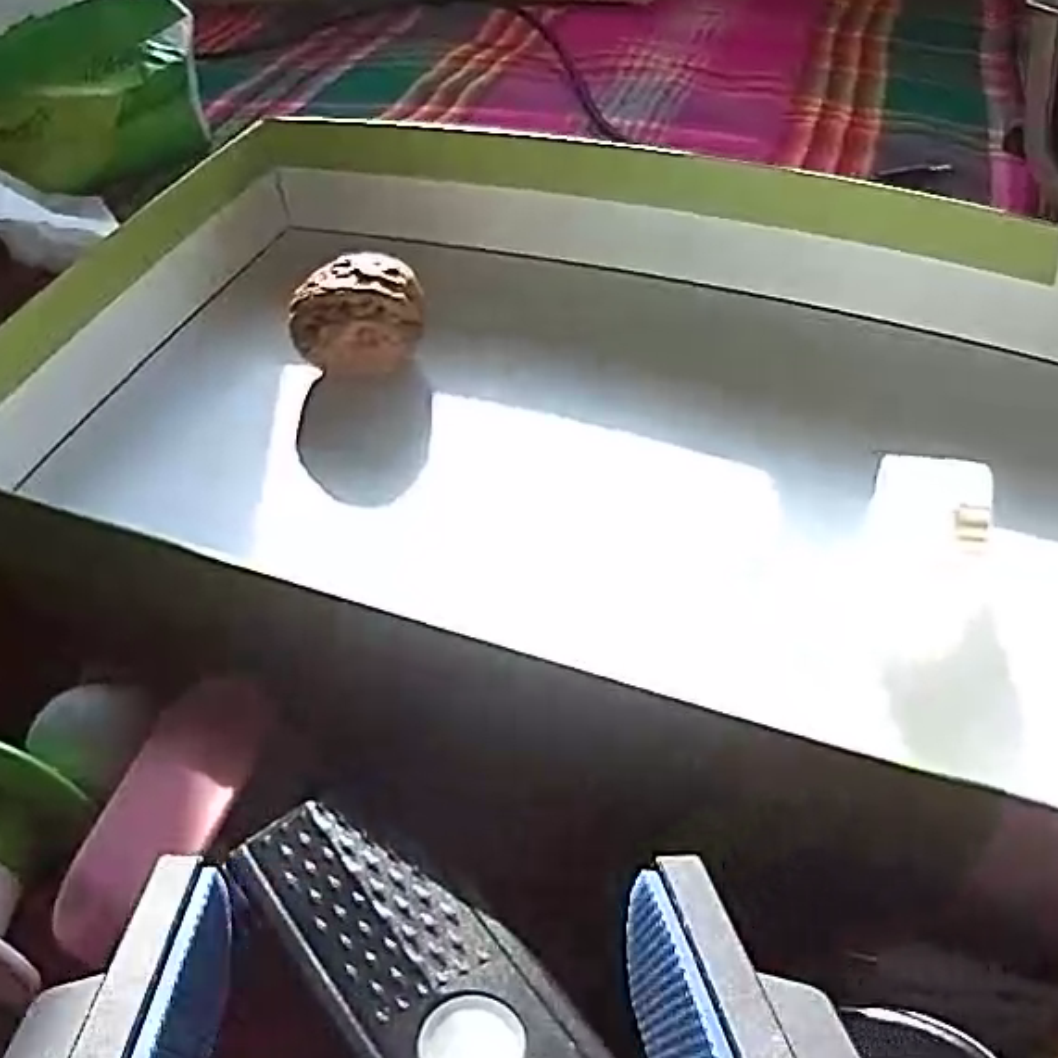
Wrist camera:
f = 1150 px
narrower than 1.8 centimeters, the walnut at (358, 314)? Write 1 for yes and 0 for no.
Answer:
0
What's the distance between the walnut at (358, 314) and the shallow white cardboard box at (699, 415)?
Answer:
~7.4 centimeters
